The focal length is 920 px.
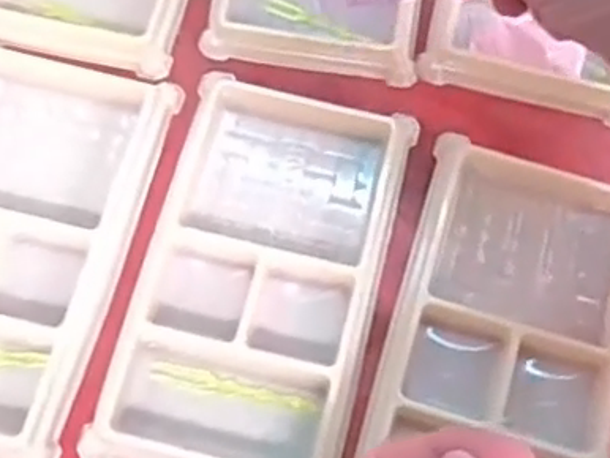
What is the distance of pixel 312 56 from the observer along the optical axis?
342mm

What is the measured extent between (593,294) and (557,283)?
1.3cm

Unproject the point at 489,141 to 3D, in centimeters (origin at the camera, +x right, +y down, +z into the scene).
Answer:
(6.8, -3.2, 33.8)

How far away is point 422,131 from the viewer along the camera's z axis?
0.336 meters

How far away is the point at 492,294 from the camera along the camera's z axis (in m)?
0.320

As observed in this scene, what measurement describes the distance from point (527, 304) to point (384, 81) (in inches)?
3.74

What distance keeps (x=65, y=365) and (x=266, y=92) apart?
115 mm

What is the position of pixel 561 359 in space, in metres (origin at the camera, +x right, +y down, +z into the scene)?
(0.084, 0.042, 0.304)

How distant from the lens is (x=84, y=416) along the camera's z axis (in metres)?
0.304

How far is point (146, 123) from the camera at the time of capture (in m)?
0.327

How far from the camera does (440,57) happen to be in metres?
0.339

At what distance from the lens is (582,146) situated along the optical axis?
0.336 m

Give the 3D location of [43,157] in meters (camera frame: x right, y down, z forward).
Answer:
(-0.093, -0.026, 0.331)

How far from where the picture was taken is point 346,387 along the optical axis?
0.296 meters

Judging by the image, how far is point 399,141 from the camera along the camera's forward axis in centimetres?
32.7

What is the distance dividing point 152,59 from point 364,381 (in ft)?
0.454

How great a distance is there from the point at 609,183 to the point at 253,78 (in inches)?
5.36

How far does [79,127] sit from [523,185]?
16.2cm
